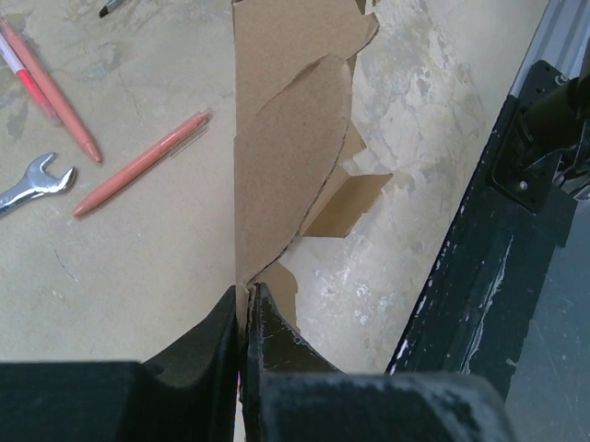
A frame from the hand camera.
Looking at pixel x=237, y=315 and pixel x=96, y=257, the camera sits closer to pixel x=237, y=315.
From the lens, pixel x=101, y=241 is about 301mm away.
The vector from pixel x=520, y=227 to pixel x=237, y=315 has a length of 407mm.
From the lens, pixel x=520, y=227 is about 431mm away.
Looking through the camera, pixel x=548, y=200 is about 453mm away.
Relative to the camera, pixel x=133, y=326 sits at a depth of 293mm.
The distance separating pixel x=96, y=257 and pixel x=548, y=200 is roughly 463mm.
